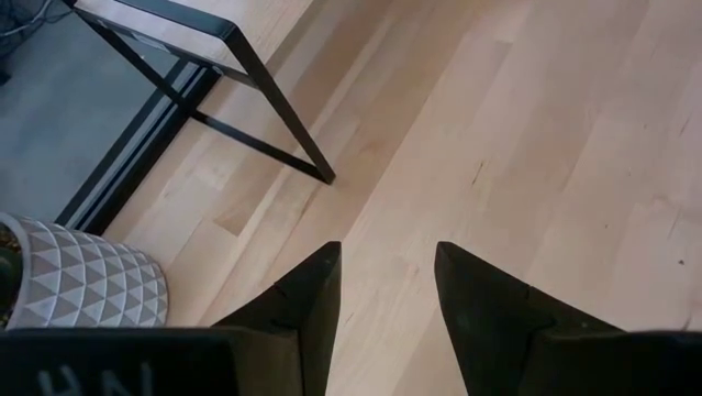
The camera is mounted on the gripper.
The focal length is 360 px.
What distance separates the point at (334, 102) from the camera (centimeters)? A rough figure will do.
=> 38cm.
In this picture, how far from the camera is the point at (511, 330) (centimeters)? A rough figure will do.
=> 6cm.
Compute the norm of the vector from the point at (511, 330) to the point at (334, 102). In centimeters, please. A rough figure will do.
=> 35cm.
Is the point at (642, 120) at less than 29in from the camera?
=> Yes.
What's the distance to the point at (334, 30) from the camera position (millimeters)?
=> 426mm.
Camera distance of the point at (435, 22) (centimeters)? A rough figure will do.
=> 39cm.
